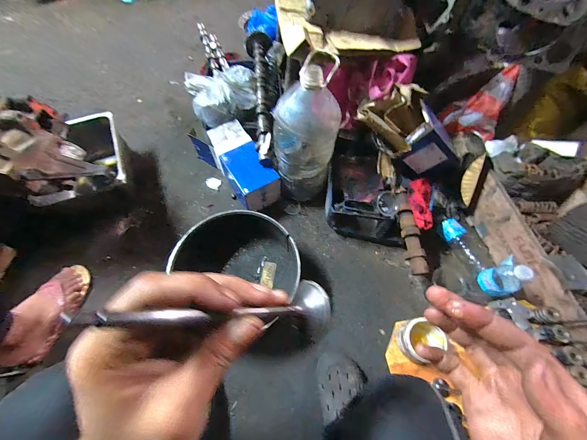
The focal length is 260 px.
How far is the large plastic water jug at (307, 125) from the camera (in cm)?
70.1
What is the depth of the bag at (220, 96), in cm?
84.8
